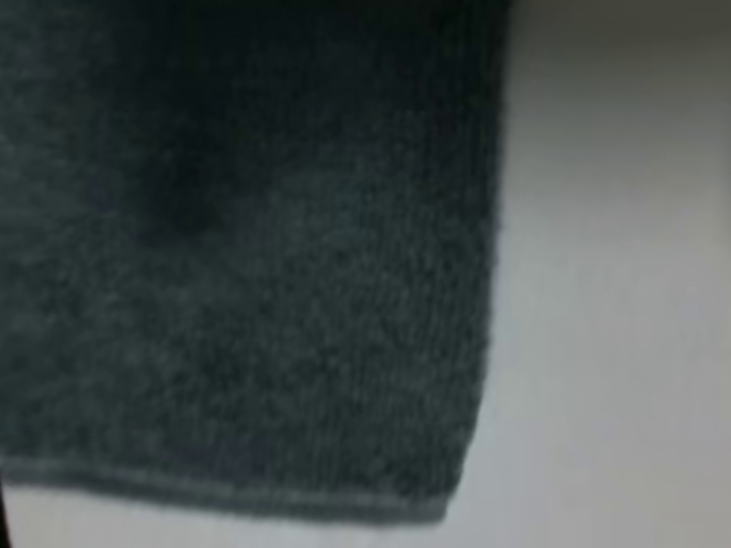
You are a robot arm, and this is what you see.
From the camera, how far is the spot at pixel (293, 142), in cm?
16.3
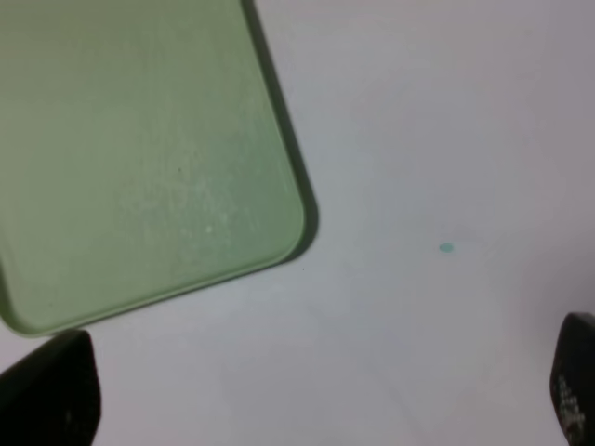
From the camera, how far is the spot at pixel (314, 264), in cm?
39.6
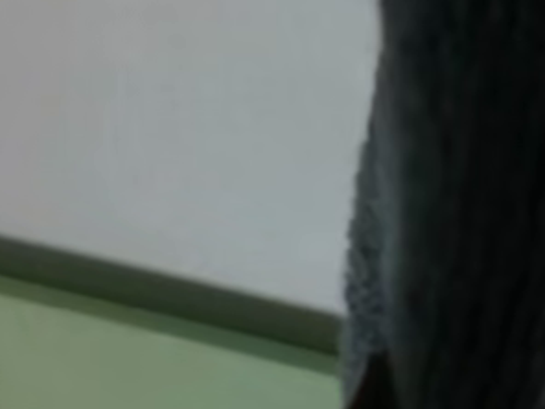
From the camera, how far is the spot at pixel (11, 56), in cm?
30.6
